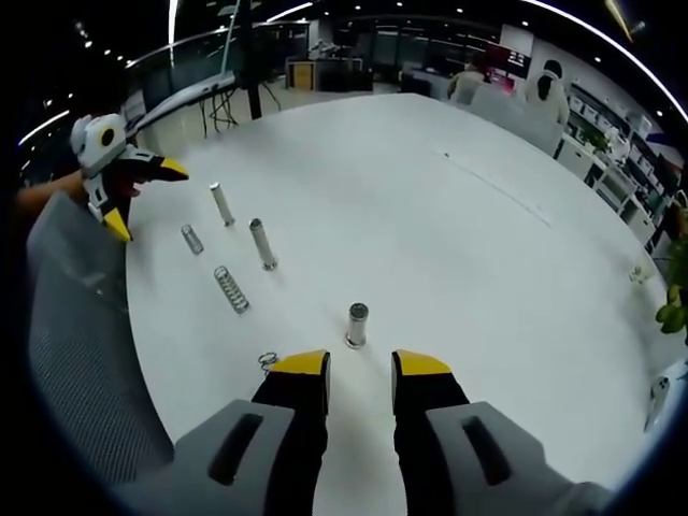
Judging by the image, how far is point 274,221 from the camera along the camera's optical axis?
0.262m

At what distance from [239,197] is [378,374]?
290 millimetres

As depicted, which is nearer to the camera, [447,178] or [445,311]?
[445,311]

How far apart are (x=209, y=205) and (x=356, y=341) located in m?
0.281

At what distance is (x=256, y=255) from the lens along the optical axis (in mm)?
229

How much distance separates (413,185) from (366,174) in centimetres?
7.5

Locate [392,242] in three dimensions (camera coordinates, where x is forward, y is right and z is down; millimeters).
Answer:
(248, 44, -14)

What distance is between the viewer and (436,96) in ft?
10.832

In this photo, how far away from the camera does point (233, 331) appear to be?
6.83 inches

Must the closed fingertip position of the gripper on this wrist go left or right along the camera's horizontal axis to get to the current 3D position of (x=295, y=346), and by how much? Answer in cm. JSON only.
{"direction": "left", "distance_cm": 5.1}

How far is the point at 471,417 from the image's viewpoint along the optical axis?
0.163 ft

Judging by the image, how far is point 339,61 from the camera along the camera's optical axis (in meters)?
3.526

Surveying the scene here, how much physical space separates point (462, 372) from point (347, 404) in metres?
0.098

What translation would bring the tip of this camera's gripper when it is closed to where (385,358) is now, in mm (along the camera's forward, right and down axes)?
(42, 22, 20)

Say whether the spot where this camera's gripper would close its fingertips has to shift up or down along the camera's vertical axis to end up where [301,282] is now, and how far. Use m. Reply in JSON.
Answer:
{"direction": "up", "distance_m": 0.037}

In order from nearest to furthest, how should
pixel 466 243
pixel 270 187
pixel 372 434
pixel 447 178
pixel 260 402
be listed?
pixel 260 402, pixel 372 434, pixel 466 243, pixel 270 187, pixel 447 178

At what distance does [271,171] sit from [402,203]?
0.710 ft

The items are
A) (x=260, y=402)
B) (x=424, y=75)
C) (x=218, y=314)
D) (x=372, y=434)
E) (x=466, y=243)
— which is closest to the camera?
(x=260, y=402)

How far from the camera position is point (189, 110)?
2691 millimetres

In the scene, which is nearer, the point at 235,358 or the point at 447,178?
the point at 235,358

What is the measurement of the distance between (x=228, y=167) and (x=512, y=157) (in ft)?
2.317

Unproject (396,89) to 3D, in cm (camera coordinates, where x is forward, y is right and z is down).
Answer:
(384.0, 91.0, -350.7)

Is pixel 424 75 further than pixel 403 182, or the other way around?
pixel 424 75

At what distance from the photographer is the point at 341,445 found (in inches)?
4.76

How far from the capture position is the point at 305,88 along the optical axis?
3.954 metres

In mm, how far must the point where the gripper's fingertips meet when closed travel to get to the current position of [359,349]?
48

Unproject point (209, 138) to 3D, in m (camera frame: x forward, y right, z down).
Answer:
(0.476, -0.397, -0.324)
